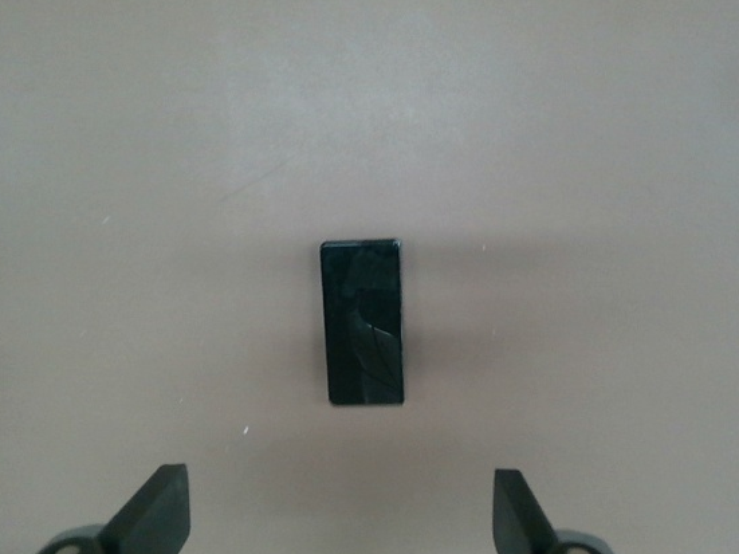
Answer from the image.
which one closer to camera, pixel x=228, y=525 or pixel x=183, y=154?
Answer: pixel x=183, y=154
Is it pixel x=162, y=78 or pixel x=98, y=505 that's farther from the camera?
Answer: pixel x=98, y=505
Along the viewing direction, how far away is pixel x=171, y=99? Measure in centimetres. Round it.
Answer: 45 cm
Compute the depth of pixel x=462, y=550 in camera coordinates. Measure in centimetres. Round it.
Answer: 52 cm
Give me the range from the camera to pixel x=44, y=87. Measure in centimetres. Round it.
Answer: 45 cm
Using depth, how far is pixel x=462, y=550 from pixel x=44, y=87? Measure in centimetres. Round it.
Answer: 58 cm
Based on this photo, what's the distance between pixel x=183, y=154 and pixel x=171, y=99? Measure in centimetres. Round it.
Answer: 5 cm
